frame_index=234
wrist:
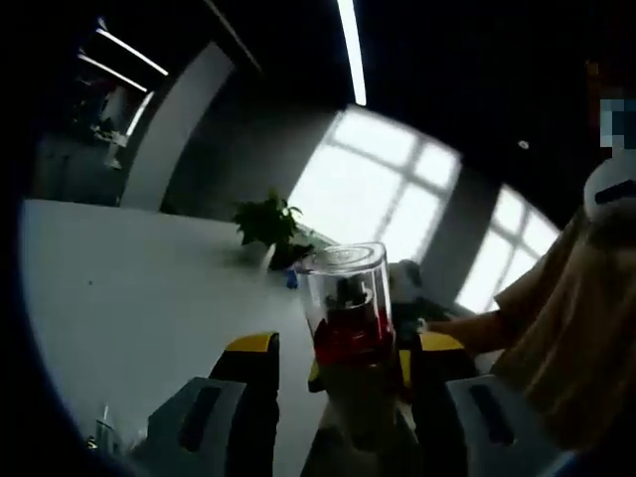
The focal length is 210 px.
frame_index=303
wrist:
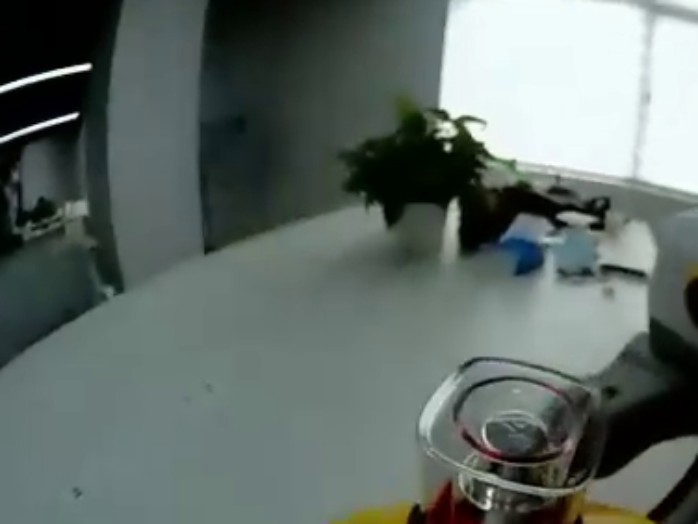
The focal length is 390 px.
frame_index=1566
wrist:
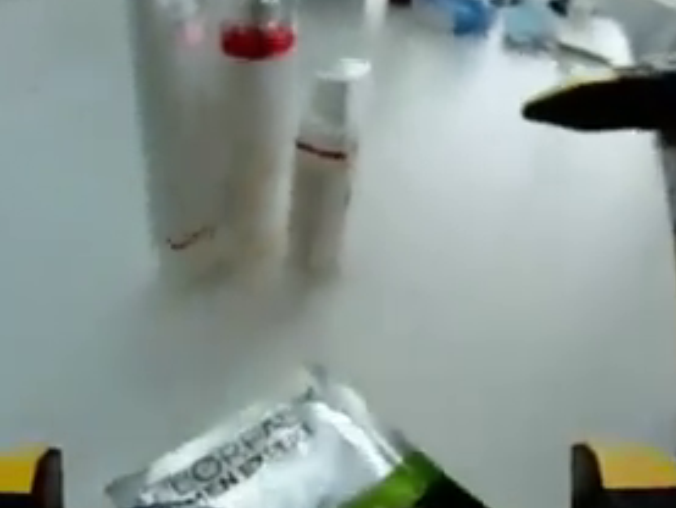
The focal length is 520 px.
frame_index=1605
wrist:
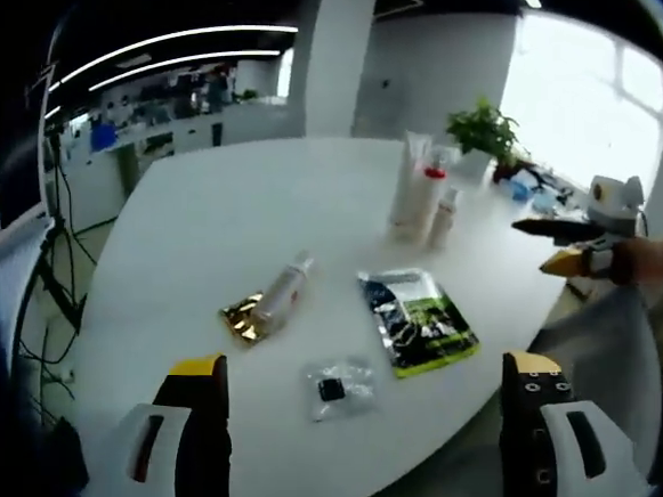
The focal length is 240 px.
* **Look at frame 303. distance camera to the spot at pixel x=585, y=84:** 1.72 m
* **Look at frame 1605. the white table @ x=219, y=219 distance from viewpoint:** 0.43 m
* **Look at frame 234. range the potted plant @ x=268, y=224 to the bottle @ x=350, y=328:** 0.98 m
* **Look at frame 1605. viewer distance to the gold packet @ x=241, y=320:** 0.26 m
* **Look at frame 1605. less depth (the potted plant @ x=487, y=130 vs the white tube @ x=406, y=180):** the white tube
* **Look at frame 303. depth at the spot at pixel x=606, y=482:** 0.25 m
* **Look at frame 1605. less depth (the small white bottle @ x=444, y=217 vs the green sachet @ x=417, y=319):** the green sachet
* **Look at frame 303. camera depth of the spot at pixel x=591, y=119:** 1.76 m
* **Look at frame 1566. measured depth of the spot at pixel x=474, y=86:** 0.61 m
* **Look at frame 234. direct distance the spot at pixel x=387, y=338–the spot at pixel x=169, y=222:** 1.21 m
